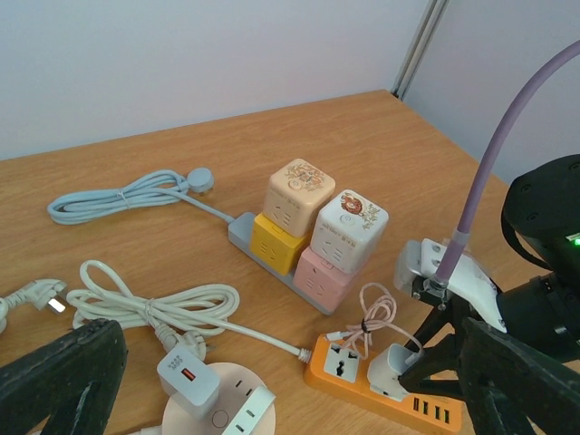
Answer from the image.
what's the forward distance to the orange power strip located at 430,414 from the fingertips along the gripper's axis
15.7 cm forward.
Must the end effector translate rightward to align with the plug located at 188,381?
Nope.
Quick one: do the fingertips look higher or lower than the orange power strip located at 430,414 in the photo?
The fingertips are higher in the photo.
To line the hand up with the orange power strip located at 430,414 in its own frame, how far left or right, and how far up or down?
It's 13.8 cm right and 25.6 cm down.
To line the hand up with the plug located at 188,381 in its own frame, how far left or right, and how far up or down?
Move 8.3 cm left and 17.4 cm down.
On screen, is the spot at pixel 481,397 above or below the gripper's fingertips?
The spot at pixel 481,397 appears below the gripper's fingertips in the image.
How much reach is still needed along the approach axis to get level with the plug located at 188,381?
Approx. 12.6 cm.
